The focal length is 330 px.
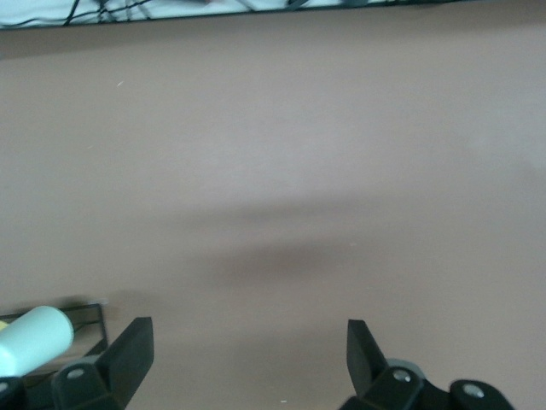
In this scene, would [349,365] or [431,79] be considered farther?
[431,79]

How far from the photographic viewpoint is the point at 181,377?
0.56 meters

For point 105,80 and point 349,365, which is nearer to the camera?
point 349,365

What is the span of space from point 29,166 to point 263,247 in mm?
396

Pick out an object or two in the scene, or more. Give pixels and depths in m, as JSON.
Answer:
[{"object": "mint green cup", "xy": [34, 339], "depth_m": 0.417}]

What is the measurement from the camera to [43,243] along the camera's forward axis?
53.4 centimetres

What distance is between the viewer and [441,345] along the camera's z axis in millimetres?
564

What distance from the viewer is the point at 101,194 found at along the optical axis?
52.9 cm

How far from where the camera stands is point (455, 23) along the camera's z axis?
517 millimetres

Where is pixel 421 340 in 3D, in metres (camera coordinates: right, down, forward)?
(0.252, 0.230, 0.563)

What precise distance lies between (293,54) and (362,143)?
176 millimetres

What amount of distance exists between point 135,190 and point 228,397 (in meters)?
0.39

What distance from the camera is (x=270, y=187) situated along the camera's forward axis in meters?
0.53

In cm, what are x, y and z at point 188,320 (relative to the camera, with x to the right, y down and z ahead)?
(-14.4, 19.1, 55.1)

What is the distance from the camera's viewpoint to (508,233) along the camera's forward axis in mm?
549

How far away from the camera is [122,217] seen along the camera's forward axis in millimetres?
533

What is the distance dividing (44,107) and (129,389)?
0.55 m

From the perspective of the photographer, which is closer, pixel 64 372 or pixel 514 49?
pixel 64 372
